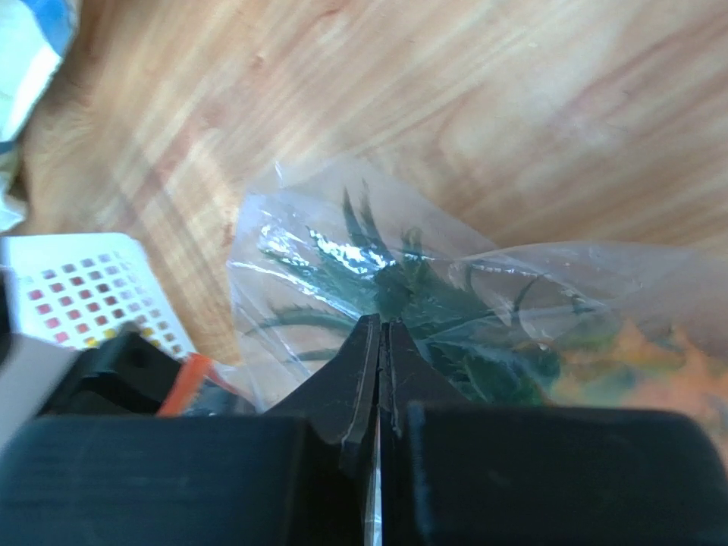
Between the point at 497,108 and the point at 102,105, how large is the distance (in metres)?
0.30

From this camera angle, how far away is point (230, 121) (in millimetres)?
272

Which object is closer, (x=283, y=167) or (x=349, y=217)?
(x=349, y=217)

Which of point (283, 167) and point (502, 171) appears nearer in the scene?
point (502, 171)

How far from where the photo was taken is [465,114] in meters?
0.18

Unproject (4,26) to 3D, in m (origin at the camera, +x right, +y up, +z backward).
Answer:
(-0.180, 0.124, -0.248)

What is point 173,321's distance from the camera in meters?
0.39

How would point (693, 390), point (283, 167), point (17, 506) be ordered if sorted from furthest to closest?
point (283, 167)
point (693, 390)
point (17, 506)

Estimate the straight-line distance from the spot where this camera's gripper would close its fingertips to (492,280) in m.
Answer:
0.07

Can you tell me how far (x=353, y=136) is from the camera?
222mm

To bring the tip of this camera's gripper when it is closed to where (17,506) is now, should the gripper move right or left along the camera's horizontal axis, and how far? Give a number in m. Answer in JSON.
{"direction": "left", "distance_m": 0.026}

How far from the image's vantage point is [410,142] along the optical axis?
0.672 feet

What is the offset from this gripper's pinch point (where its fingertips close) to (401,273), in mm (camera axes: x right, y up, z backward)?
(12, 16, -60)

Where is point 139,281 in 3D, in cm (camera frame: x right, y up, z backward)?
(-17.0, -0.7, -37.5)

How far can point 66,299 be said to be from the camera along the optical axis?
12.59 inches

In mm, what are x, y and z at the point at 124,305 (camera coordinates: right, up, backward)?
(-171, -24, -354)

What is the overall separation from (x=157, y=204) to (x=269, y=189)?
12.7 cm

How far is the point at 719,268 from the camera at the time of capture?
5.93 inches

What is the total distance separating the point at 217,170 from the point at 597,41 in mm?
217

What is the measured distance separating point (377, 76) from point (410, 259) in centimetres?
7.8

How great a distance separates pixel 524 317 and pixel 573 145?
66mm

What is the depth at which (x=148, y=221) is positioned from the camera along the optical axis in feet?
1.22

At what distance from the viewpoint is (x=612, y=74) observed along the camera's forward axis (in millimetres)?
150

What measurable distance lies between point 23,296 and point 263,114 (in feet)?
0.61

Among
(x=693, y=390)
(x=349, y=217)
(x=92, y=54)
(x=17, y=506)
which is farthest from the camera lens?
(x=92, y=54)

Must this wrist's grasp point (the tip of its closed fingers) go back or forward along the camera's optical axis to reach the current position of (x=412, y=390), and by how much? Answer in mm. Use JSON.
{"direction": "back", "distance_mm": 60}
